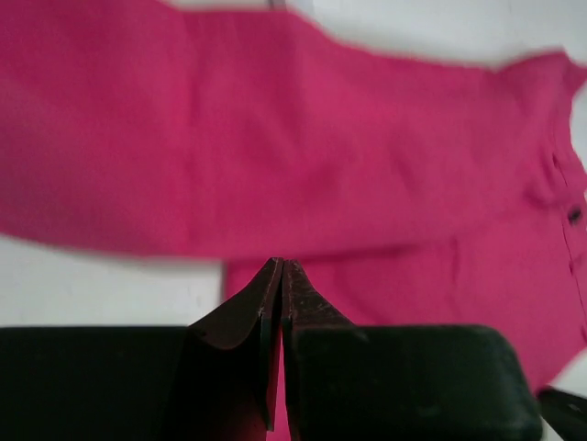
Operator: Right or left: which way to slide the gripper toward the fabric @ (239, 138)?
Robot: left
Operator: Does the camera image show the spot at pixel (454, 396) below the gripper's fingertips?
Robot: yes
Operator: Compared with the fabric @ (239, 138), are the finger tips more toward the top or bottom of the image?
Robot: bottom
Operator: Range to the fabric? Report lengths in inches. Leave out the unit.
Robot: 11
